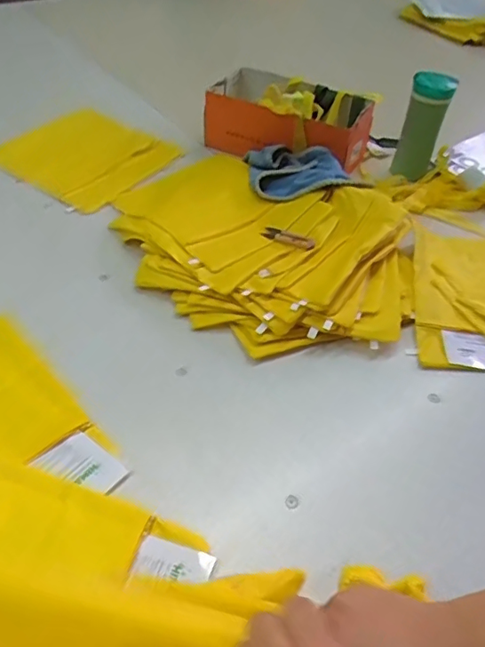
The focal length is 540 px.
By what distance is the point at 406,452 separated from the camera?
0.659 metres

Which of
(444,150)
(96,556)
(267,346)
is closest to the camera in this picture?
(96,556)

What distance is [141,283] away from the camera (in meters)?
0.800

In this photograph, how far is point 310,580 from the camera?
538 millimetres

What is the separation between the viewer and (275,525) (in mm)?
567

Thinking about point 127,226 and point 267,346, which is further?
point 127,226

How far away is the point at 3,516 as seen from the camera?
0.542 metres

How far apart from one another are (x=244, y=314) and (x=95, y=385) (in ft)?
0.720

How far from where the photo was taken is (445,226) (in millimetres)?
1000

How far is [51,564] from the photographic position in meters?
0.513

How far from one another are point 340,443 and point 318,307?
0.598 ft

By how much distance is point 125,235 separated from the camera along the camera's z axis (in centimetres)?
86.2

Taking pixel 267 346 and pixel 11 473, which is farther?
pixel 267 346

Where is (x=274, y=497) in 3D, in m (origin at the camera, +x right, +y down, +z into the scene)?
(0.034, 0.190, 0.587)

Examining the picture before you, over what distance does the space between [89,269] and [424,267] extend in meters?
0.535

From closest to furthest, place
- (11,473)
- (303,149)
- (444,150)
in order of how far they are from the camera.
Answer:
(11,473)
(303,149)
(444,150)

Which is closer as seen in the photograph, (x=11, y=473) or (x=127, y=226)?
(x=11, y=473)

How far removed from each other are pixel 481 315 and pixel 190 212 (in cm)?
50.7

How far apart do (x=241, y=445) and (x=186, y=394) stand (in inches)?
3.92

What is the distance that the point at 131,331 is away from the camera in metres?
0.742

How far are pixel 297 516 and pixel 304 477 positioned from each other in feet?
0.154

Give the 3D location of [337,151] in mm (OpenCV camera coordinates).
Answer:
(178, -324, 1015)

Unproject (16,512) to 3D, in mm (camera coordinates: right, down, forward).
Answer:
(-229, 191, 544)
